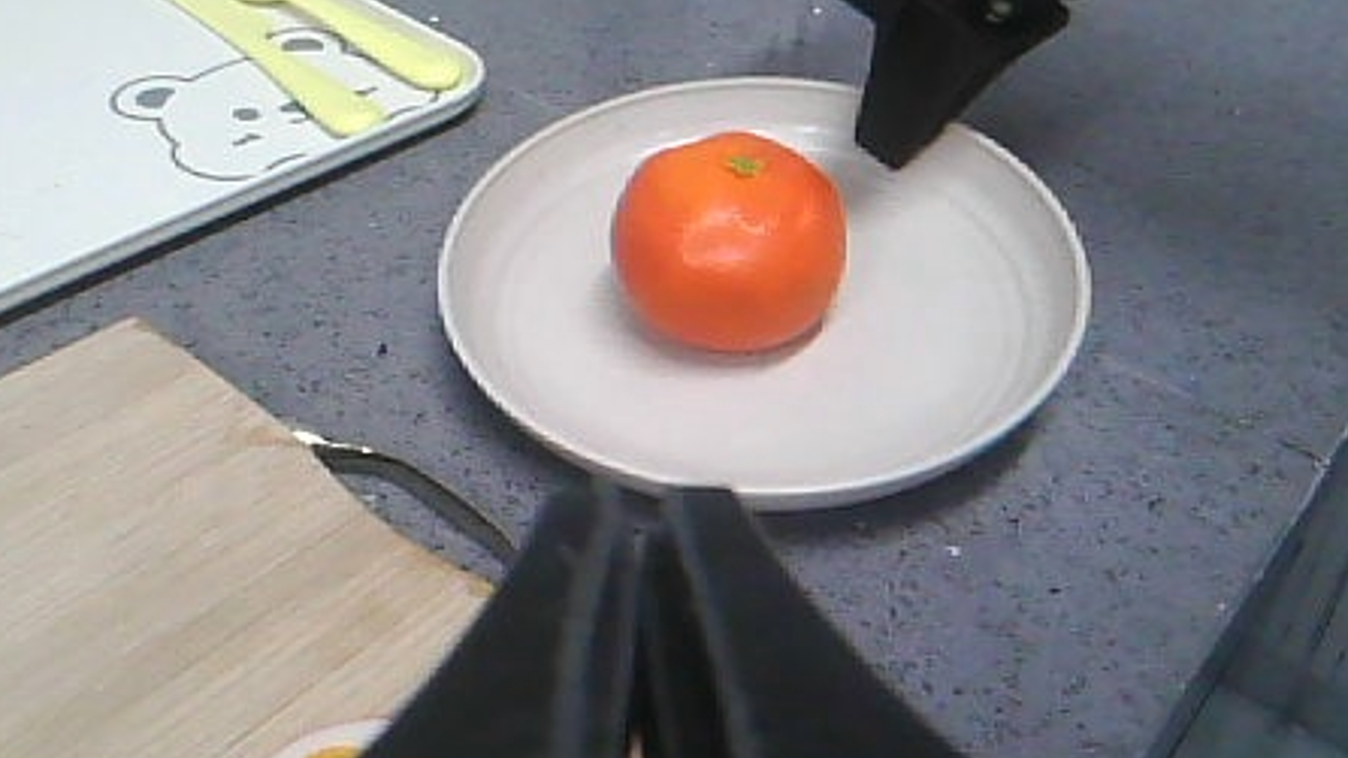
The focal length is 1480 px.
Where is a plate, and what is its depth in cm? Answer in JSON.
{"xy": [953, 324], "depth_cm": 48.1}
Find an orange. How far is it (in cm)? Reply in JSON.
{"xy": [732, 231], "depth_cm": 43.2}
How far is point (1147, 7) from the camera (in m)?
0.708
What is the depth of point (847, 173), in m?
0.541
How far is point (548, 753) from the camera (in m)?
0.078
